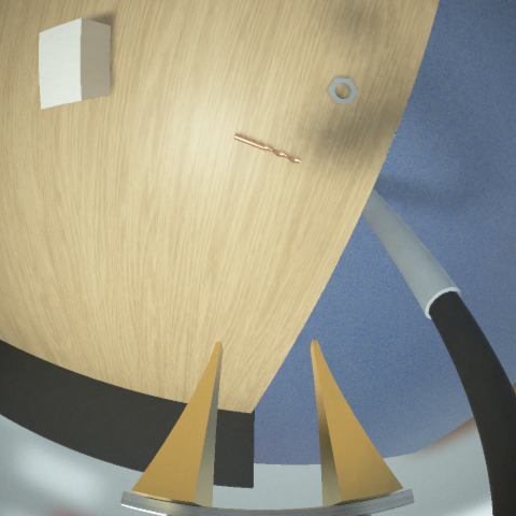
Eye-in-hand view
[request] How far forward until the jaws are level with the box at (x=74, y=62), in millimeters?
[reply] About 199 millimeters.
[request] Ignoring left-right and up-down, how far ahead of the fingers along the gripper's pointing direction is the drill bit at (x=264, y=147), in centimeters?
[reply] About 26.6 centimeters.
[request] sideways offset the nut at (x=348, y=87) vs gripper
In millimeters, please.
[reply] Right 102 millimeters.
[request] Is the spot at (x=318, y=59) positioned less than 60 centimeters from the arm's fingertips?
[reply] Yes.
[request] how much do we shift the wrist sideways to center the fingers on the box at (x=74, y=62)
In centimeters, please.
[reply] Left 20.7 centimeters.
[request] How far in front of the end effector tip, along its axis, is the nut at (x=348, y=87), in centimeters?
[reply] About 26.2 centimeters.
